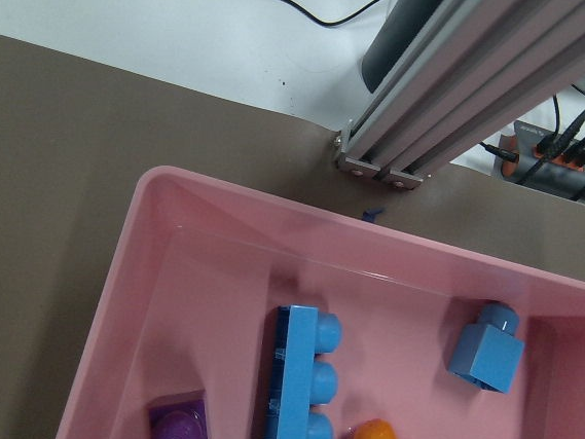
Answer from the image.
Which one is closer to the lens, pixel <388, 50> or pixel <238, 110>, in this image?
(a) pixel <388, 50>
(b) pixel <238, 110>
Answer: (b)
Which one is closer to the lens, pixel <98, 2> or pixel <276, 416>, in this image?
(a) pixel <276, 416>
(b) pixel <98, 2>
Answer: (a)
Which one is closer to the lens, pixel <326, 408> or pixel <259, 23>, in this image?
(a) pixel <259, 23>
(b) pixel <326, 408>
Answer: (b)
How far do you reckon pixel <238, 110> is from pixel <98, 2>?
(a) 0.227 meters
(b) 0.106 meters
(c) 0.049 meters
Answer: (a)
